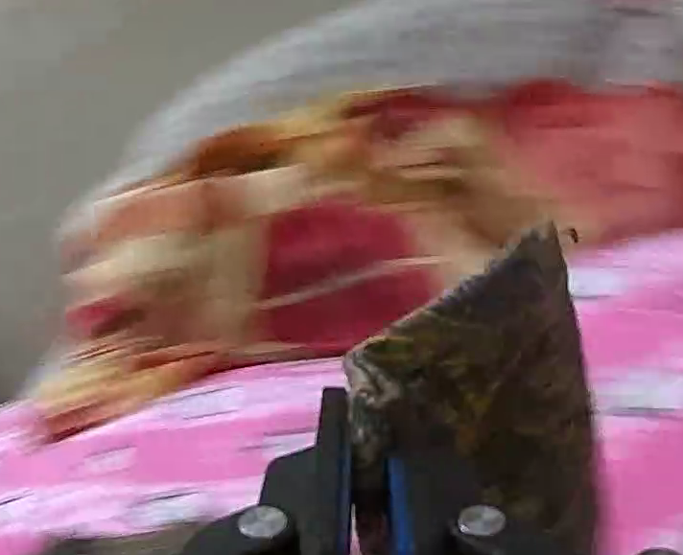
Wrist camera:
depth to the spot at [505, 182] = 79.0 cm.
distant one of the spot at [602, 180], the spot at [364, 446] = The spot at [602, 180].
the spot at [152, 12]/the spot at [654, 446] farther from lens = The spot at [152, 12].
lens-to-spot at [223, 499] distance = 44.4 cm.
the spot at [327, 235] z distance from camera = 79.9 cm.
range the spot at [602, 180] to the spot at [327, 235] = 38.8 cm.
